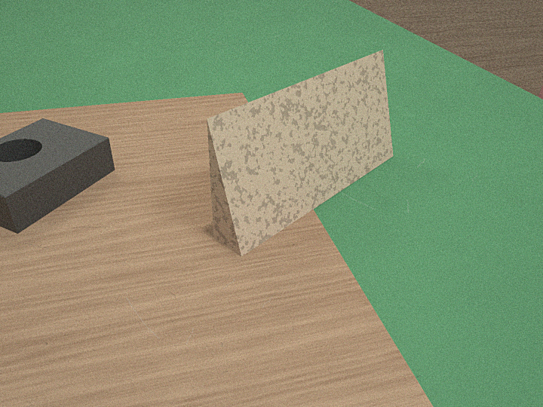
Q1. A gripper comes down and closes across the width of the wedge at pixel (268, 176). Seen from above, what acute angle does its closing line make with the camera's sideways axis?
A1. 42 degrees

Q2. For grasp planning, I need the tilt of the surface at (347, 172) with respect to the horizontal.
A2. 73 degrees

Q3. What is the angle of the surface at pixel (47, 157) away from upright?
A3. 90 degrees

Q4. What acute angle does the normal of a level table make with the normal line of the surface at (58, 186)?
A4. 90 degrees

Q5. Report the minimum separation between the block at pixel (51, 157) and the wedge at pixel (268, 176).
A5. 3.4 inches

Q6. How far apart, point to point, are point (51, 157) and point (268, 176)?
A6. 4.6 inches

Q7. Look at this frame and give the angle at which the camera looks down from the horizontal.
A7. 35 degrees

